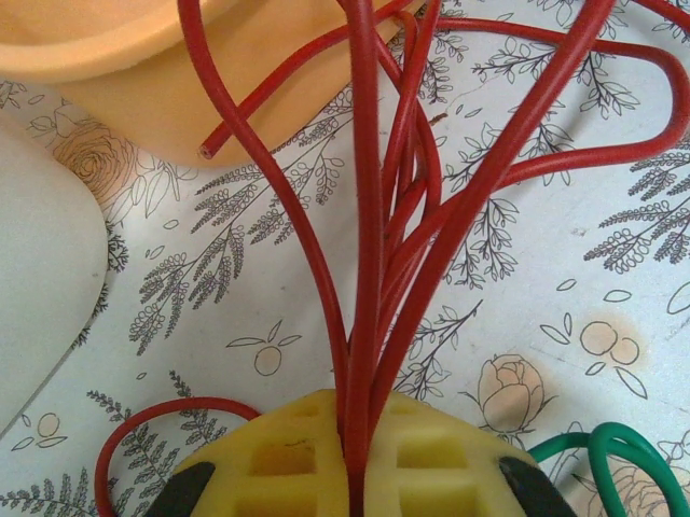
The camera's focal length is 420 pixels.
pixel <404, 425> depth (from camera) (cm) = 7
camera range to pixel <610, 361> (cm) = 10
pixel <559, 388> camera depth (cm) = 10
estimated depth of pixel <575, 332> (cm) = 11
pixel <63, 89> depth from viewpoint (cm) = 9
